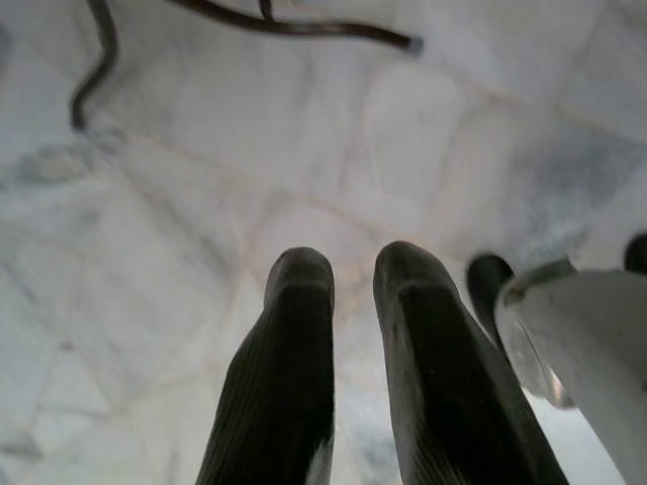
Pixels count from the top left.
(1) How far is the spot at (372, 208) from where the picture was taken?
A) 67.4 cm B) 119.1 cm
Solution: A
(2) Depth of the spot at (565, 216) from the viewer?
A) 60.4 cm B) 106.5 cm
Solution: A
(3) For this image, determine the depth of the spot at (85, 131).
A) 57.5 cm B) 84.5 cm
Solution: B
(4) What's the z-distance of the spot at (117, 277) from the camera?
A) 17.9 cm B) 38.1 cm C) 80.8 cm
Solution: C
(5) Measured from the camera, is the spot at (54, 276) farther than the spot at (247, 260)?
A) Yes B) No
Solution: A
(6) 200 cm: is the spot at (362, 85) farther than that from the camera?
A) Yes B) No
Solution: B
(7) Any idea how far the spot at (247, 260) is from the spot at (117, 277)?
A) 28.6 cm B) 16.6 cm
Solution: A
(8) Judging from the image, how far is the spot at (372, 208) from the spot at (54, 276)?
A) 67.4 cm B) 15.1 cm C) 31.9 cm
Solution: A
